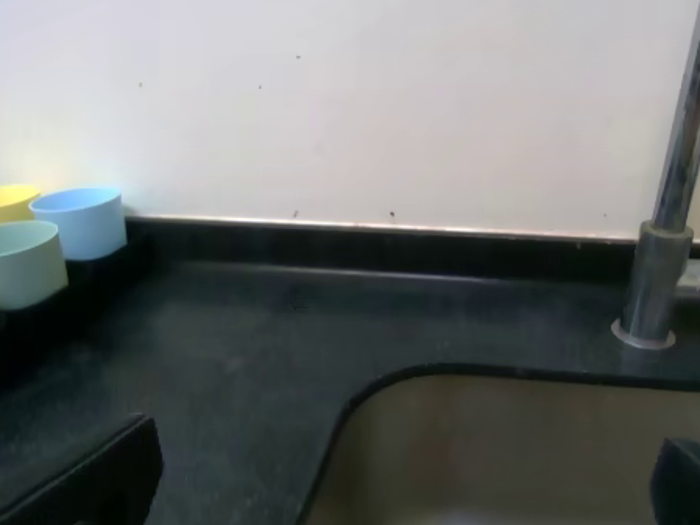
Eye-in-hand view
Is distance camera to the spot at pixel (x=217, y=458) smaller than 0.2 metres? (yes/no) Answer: No
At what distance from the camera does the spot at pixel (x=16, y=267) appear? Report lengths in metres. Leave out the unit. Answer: 0.409
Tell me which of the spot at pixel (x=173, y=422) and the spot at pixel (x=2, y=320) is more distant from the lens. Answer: spot at pixel (x=2, y=320)
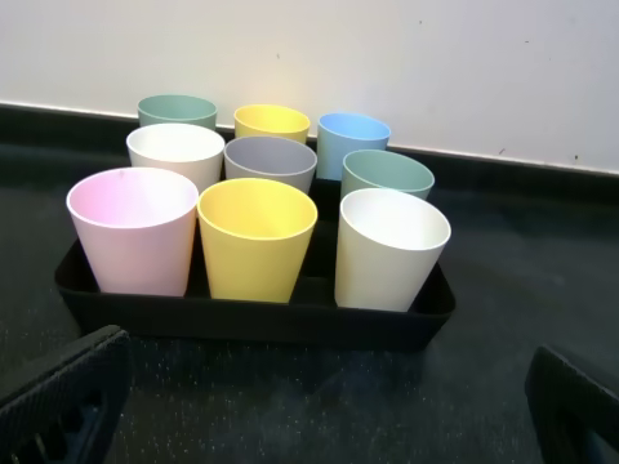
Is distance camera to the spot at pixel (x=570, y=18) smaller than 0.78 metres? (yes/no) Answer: Yes
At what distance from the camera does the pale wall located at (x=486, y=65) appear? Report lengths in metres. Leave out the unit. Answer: 0.447
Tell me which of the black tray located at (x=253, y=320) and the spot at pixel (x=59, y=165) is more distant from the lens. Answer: spot at pixel (x=59, y=165)
